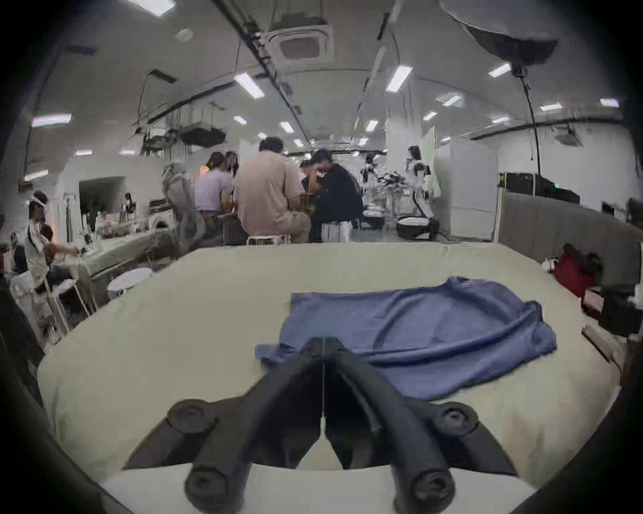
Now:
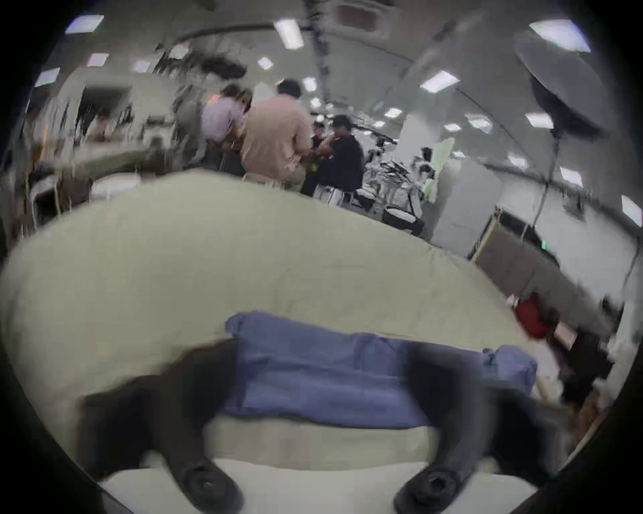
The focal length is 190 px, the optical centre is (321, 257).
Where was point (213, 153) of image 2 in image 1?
[213, 225]
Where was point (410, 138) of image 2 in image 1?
[396, 143]
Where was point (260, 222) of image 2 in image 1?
[259, 287]
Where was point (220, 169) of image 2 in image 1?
[223, 241]
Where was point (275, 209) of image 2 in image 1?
[275, 268]
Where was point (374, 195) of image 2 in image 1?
[382, 211]
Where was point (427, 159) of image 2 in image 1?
[417, 157]
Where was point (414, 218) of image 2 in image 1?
[427, 220]
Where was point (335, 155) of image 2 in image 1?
[328, 189]
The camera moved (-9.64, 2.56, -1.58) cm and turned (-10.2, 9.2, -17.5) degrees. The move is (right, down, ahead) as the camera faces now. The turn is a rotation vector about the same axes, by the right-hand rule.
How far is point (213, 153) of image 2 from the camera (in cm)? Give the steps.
Same point in image 1: (213, 225)
Lens distortion: too large to triangulate
Estimated depth ≈ 122.6 cm
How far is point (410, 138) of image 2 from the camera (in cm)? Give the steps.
Same point in image 1: (396, 143)
Lens distortion: too large to triangulate
Estimated depth ≈ 464.7 cm
